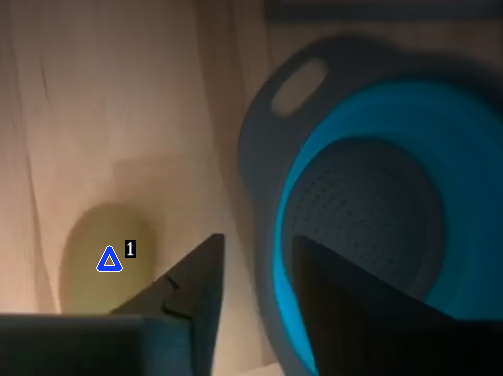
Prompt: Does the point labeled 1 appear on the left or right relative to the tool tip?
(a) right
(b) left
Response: b

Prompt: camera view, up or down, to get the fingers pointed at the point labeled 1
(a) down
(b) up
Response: a

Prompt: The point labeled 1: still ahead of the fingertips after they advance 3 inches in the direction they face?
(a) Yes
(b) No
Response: b

